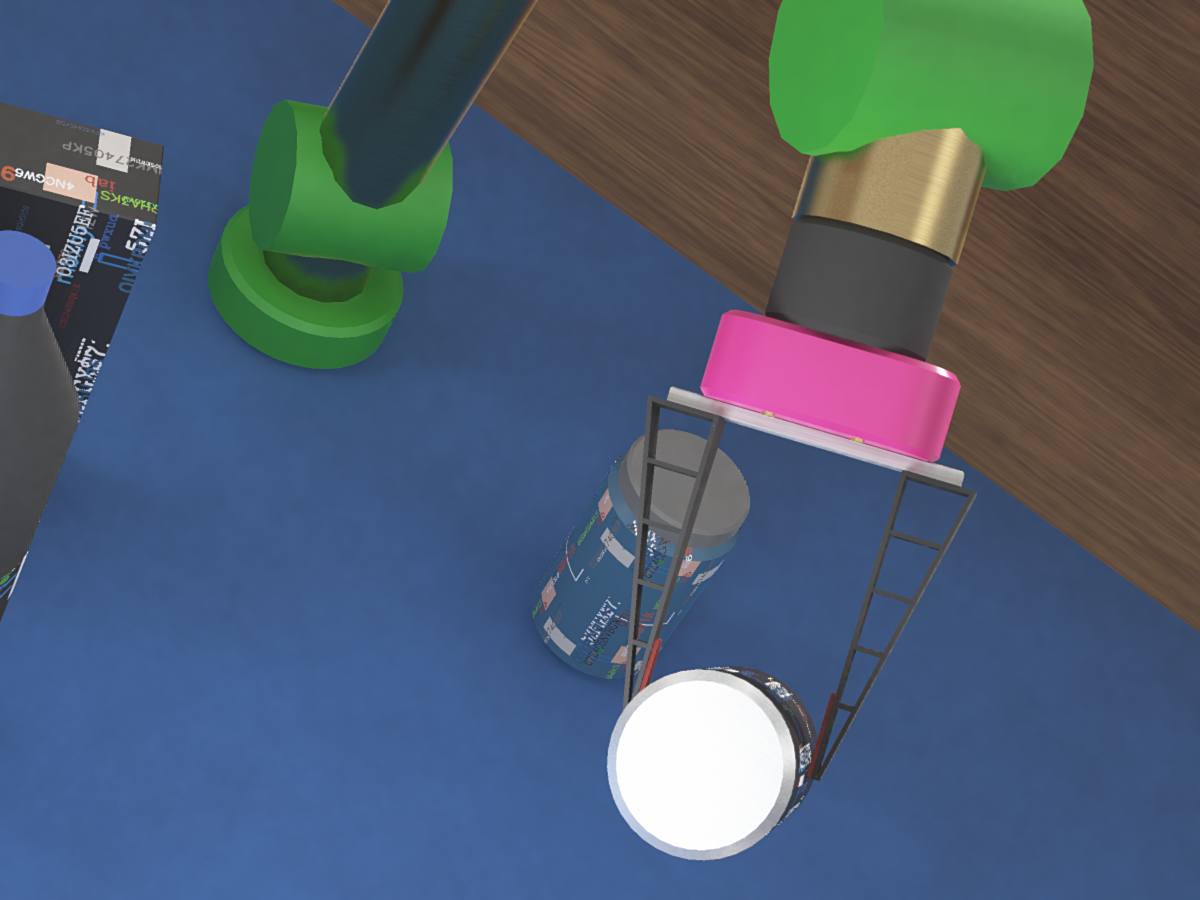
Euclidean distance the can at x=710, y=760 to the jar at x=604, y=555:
0.44 m
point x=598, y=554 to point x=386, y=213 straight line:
0.22 m
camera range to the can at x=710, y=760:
0.87 m
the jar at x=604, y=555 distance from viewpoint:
1.31 m
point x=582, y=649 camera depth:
1.35 m
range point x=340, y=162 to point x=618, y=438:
0.26 m
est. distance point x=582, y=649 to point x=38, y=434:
0.42 m
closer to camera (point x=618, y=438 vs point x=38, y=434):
point x=38, y=434
